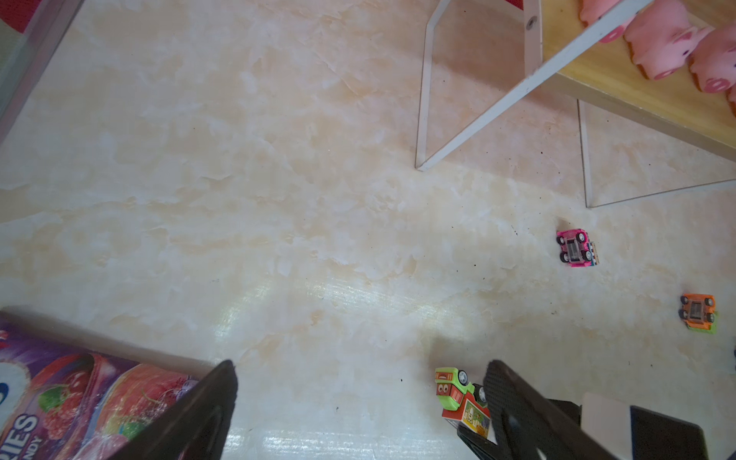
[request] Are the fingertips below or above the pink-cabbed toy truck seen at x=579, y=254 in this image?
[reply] Below.
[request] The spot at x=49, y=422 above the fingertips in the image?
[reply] No.
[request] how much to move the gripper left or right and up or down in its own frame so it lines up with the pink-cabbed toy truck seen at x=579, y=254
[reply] 28.2 centimeters to the right, 9.5 centimeters down.
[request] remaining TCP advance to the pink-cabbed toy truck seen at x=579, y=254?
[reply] Approximately 22.0 centimeters.
